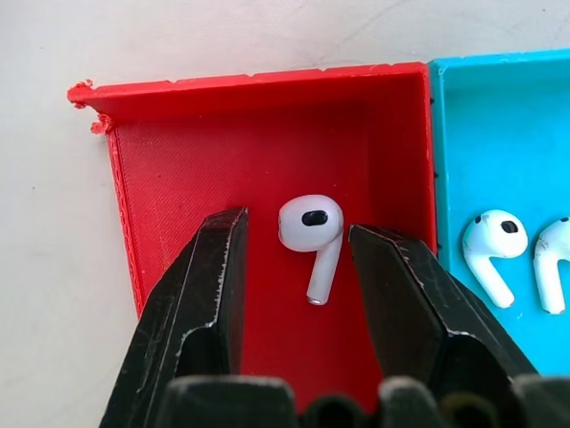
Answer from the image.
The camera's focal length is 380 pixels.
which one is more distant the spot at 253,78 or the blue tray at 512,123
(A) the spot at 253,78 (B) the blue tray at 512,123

B

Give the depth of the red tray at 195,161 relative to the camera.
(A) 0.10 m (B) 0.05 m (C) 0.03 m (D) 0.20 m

A

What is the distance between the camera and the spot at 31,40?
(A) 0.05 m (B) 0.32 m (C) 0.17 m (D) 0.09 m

D

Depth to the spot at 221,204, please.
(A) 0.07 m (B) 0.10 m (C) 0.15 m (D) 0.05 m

B

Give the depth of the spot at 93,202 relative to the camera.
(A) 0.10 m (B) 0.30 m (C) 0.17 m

A

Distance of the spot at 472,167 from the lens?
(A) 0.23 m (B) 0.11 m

B

